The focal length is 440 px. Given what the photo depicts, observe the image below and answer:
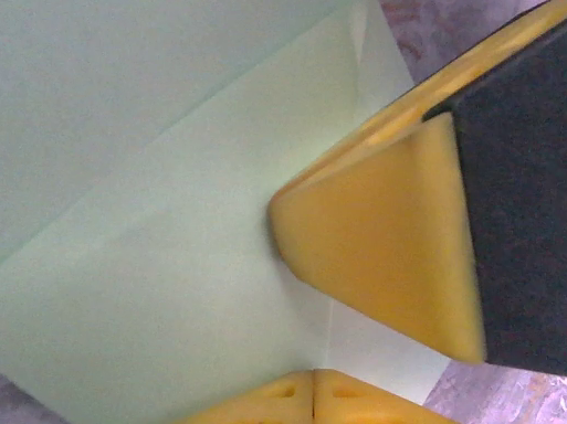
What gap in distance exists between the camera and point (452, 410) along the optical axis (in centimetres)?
12.5

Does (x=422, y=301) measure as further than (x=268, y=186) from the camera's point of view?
No

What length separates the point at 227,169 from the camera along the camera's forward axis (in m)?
0.08

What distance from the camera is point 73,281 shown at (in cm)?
6.6

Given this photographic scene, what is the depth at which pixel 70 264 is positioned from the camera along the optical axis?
0.07m

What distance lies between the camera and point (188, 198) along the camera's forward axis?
0.247ft

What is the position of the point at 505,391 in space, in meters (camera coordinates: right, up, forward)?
(0.076, -0.062, 0.141)

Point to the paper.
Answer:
[167, 299]

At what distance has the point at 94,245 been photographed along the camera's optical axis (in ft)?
0.22

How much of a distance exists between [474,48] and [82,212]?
0.08 meters

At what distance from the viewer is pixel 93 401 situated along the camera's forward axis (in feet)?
0.22

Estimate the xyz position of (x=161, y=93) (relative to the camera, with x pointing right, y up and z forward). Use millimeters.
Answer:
(-20, 19, 72)

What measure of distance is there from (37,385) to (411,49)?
10.2cm

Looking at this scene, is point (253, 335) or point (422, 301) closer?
point (422, 301)

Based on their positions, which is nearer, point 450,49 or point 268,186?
point 268,186

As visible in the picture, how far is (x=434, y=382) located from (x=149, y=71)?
107 millimetres

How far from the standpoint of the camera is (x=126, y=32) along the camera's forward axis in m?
0.07

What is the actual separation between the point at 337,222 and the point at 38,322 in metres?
0.05
